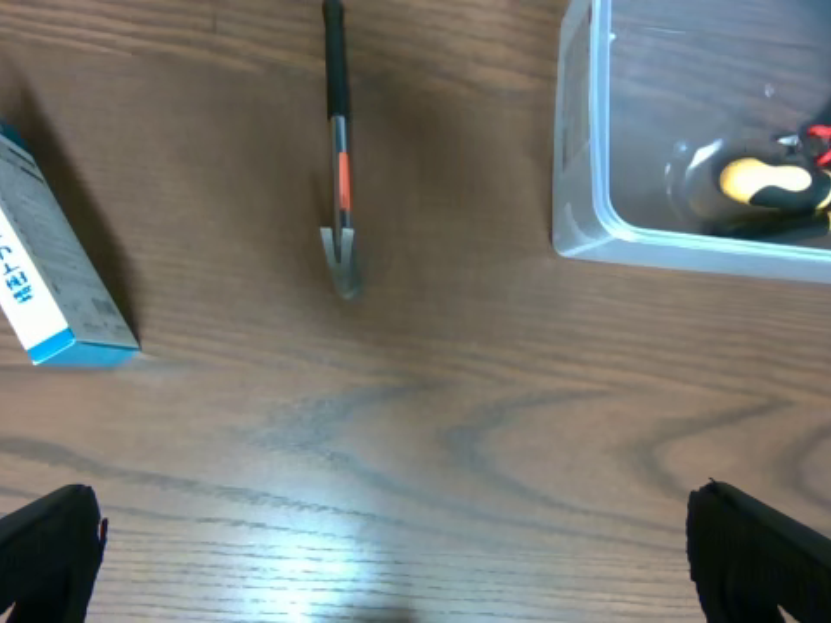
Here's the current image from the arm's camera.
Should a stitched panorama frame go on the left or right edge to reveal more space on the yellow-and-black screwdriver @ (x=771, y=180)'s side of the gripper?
right
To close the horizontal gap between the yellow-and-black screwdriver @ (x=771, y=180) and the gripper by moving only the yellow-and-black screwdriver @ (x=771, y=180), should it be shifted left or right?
left
